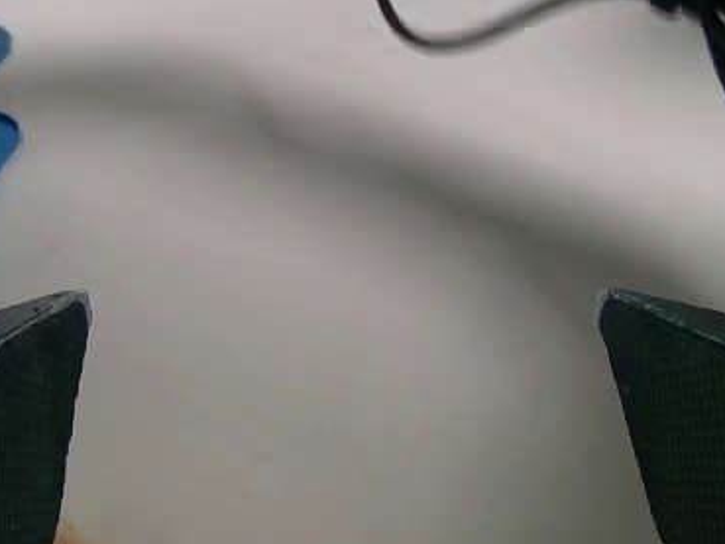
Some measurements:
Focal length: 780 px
**Question:** Quick sanity check: the spot at pixel (486,411) more than 30 cm out from the camera?
(A) Yes
(B) No
**Answer:** (B) No

**Question:** Depth of the spot at pixel (221,201) from the viewer?
(A) 28.2 cm
(B) 16.9 cm
**Answer:** (A) 28.2 cm

**Question:** Say whether the spot at pixel (460,348) sits closer to the lens than the spot at pixel (680,448) does.
(A) No
(B) Yes
**Answer:** (A) No

